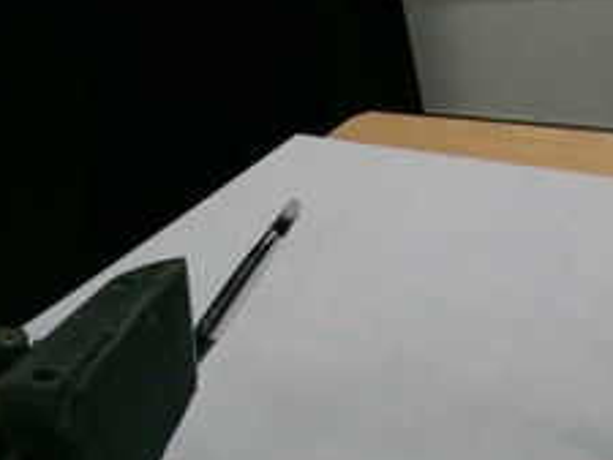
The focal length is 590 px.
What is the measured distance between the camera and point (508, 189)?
0.433 m

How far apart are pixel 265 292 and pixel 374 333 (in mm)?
102

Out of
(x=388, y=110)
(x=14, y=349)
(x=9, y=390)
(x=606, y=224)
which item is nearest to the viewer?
(x=9, y=390)

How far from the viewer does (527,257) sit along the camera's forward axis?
0.364 meters

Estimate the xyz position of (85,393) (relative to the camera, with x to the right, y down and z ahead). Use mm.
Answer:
(-25, 19, 70)

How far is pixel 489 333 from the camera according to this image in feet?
1.062

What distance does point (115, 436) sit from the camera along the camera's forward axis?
0.252 feet

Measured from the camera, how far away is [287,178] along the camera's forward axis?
1.871 ft

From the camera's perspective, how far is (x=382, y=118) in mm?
665

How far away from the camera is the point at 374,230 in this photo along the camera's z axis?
45.0cm

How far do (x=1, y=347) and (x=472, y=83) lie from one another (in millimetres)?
1658

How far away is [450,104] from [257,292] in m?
1.490

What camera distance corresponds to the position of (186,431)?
1.123ft

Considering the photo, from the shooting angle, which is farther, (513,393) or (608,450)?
(513,393)

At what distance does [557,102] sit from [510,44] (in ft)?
0.640

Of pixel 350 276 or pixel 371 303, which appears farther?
pixel 350 276

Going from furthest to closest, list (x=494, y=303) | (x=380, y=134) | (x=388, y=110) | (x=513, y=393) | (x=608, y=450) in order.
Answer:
(x=388, y=110) → (x=380, y=134) → (x=494, y=303) → (x=513, y=393) → (x=608, y=450)

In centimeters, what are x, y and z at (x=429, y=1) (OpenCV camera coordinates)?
(34.2, -63.2, 163.0)

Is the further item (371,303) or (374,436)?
(371,303)

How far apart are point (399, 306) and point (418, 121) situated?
316 millimetres

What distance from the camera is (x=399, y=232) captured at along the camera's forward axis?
434mm

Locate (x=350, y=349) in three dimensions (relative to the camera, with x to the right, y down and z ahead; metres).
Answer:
(0.027, 0.072, 0.352)

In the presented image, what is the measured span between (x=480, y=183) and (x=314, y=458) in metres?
0.256
